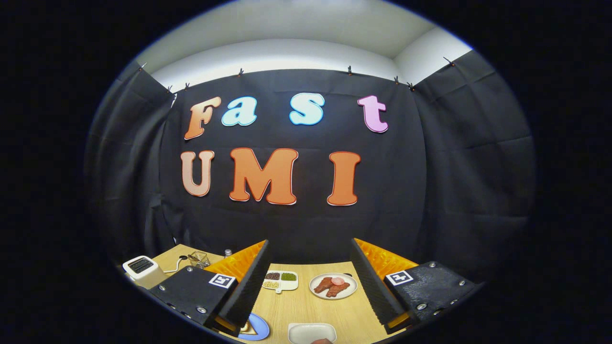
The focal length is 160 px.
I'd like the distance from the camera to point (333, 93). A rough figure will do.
The camera sees point (333, 93) at a depth of 34 in.

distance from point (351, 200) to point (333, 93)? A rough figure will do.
A straight line from point (351, 200) to point (333, 93) would be 30 in long.

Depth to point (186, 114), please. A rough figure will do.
The distance between the lens and point (186, 114) is 34 in.

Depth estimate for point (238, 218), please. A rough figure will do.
The depth of point (238, 218) is 32 in.

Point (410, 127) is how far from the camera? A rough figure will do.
Point (410, 127) appears at a camera distance of 33 in.

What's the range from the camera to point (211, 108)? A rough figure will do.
Measured from the camera, point (211, 108) is 34 in away.

